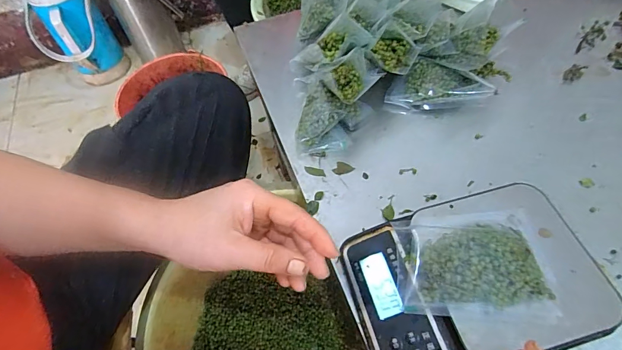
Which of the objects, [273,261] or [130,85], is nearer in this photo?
[273,261]

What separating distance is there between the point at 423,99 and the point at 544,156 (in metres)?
0.166

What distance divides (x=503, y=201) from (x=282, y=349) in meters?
0.362

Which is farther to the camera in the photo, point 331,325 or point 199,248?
point 331,325

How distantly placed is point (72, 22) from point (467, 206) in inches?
44.23

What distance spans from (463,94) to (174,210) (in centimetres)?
40.1

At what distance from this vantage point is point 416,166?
46.7 centimetres

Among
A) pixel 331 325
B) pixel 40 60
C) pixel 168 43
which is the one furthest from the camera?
pixel 40 60

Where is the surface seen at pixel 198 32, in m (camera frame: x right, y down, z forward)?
(-0.392, -0.496, 1.294)

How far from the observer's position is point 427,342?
32.4 cm

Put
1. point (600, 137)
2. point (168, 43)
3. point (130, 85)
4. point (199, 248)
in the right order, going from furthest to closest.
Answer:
point (168, 43) > point (130, 85) > point (600, 137) > point (199, 248)

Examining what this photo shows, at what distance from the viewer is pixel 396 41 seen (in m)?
0.505

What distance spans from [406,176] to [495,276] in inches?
6.83

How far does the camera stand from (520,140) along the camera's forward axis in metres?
0.482

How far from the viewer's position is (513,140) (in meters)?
0.481

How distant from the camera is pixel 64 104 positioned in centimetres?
120.0

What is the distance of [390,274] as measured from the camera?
36.6 centimetres

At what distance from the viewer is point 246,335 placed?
54.3 centimetres

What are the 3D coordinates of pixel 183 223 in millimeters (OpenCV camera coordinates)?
(-99, 37, 286)

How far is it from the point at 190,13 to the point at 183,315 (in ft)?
3.512

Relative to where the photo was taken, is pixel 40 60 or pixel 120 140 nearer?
pixel 120 140

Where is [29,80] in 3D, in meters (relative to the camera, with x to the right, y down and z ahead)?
(-0.930, -0.311, 1.228)

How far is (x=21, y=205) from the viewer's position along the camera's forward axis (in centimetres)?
29.8
